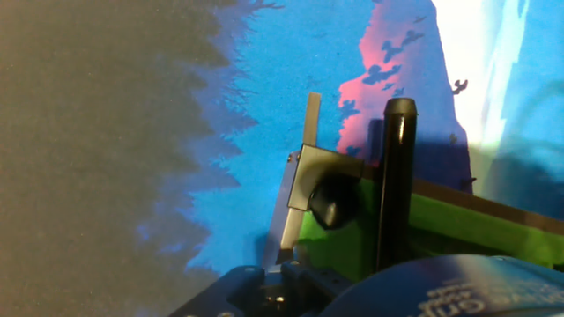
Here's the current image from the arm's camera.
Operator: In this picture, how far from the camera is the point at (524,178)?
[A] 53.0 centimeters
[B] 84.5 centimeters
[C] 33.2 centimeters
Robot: [C]
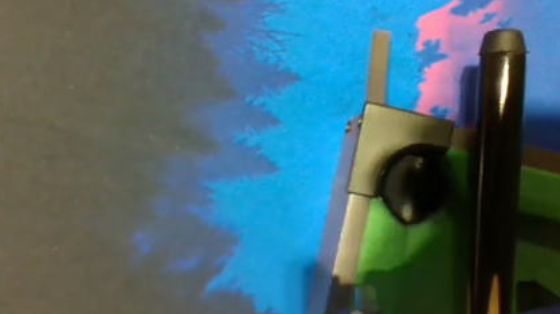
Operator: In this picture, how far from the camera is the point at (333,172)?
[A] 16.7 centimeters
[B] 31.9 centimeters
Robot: [B]
